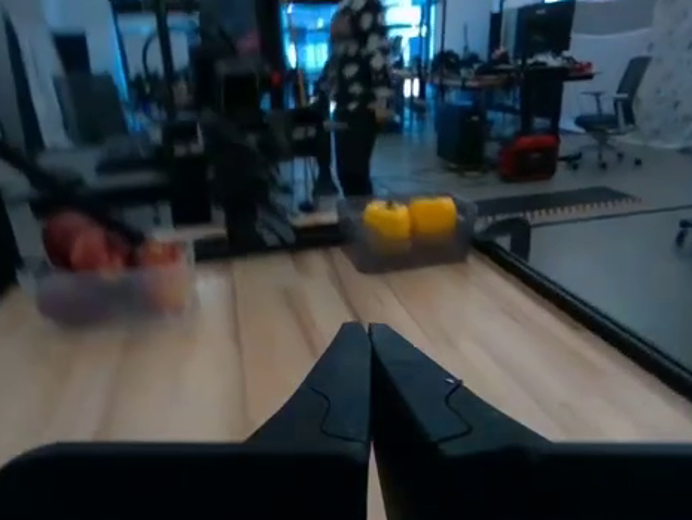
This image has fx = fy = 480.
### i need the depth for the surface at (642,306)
About 223.1 cm

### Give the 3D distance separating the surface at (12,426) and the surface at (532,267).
About 63.3 cm

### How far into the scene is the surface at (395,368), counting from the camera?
About 8.2 cm

